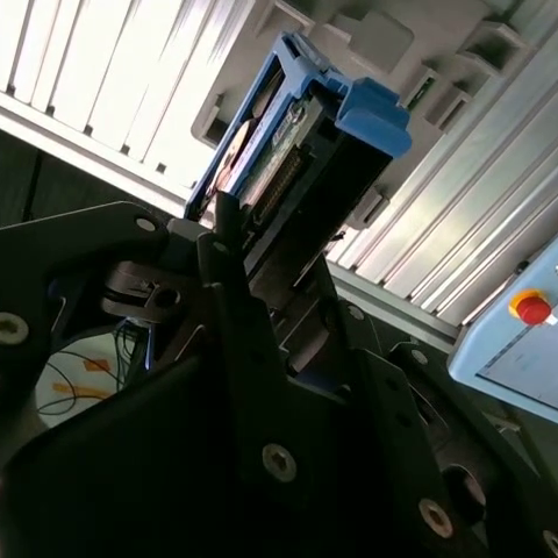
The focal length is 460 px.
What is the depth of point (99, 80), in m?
0.43
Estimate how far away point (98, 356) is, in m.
1.56
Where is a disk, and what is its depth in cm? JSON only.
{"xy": [301, 140], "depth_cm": 12.9}
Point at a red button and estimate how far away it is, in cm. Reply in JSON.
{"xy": [534, 307], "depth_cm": 46.5}
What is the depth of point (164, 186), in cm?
48.4
